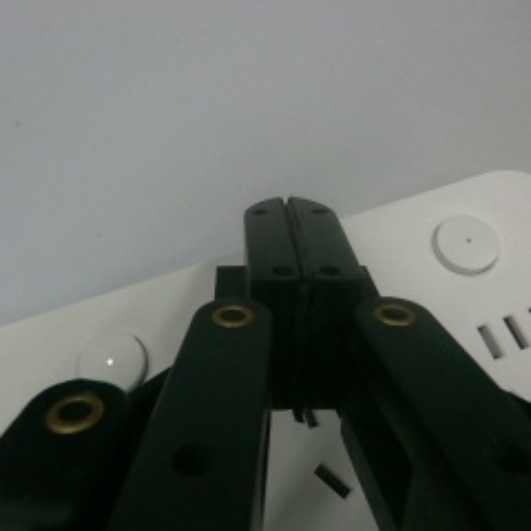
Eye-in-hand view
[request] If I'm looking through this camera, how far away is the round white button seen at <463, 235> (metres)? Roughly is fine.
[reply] 0.11 m
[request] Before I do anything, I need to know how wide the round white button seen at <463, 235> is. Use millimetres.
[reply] 14 mm
